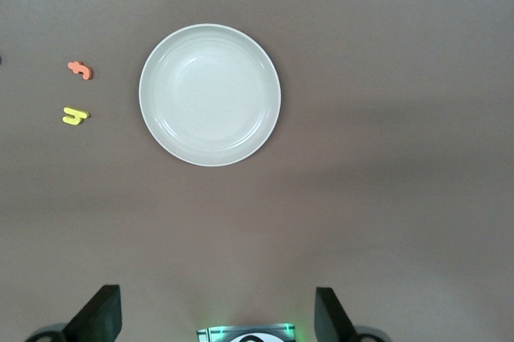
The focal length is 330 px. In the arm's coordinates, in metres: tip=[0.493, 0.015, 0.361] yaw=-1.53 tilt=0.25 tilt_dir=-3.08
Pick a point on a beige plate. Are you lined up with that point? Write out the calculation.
Beige plate: pixel (211, 95)
Spot straight below the gripper: (231, 129)
Gap right in the image ≈ -0.029 m
Gap up in the image ≈ 0.051 m
Image right, in the arm's axes = (cos(yaw), sin(yaw)) = (cos(-1.53), sin(-1.53)) = (0.041, -0.999)
Image up, in the arm's axes = (-sin(yaw), cos(yaw)) = (0.999, 0.041)
Move = gap right * image right + gap up * image up = -0.029 * (0.041, -0.999) + 0.051 * (0.999, 0.041) = (0.050, 0.031) m
New position = tip + move = (0.493, 0.015) + (0.050, 0.031) = (0.543, 0.046) m
Length of the move = sqrt(0.050^2 + 0.031^2) = 0.059 m
Lined up (within 0.02 m)? 0.059 >= 0.02, so no
